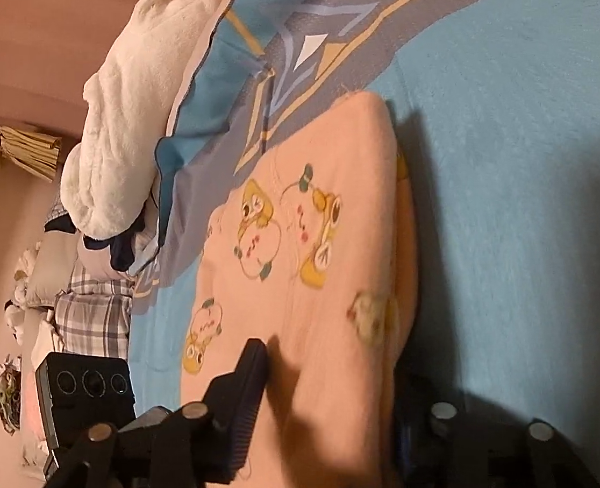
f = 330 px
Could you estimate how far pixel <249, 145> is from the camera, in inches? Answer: about 10.7 inches
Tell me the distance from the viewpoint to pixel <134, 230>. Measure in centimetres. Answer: about 65.4 centimetres
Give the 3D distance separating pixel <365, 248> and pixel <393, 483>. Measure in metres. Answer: about 0.066 metres
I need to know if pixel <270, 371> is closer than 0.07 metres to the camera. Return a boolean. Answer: false
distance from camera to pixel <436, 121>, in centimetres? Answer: about 10.2 centimetres
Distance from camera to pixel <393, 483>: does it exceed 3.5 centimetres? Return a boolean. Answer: true
